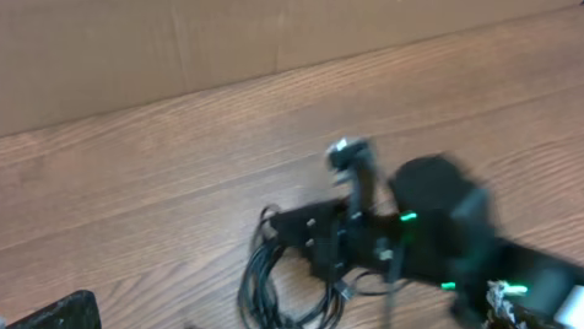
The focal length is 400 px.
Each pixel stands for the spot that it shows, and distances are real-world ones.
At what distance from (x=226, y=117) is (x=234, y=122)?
16 mm

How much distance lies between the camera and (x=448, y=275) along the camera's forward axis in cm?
31.9

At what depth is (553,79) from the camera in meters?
0.725

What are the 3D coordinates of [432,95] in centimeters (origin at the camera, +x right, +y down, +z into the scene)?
(24.1, -11.9, 68.2)

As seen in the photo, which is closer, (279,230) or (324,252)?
(324,252)

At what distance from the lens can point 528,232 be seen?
58.7 cm

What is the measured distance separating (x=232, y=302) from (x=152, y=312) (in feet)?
0.325

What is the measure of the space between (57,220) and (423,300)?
0.506 m

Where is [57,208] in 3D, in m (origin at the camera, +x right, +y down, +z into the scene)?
(-0.319, 0.059, 0.543)

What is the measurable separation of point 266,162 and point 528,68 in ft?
1.715

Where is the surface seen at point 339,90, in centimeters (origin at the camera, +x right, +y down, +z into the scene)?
(7.9, -12.4, 66.9)

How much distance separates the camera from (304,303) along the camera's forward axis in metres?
0.516

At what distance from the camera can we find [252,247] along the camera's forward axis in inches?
21.36

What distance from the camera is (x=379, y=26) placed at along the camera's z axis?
66.1cm

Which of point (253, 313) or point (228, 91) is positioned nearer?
point (253, 313)

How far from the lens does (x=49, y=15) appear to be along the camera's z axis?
446 millimetres

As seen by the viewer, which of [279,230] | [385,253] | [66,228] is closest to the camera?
[385,253]

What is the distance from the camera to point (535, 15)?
79.4cm

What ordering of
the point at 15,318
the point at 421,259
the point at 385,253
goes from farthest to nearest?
the point at 15,318 > the point at 385,253 > the point at 421,259

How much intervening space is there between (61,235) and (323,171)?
1.209 feet

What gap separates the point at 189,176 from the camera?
58.0cm

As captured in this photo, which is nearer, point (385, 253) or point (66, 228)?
point (385, 253)

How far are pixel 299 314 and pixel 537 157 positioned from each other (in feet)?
1.531
